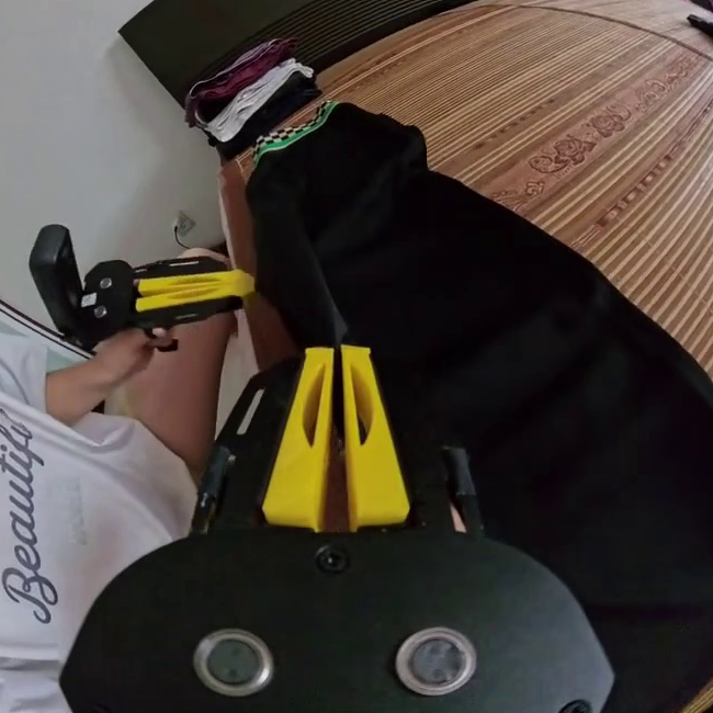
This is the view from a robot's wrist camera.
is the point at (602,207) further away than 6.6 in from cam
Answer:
yes
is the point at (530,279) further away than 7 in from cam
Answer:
yes
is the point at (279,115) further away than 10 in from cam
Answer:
yes
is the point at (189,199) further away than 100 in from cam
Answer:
no
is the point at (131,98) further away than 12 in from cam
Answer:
yes
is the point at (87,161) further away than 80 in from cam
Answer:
no
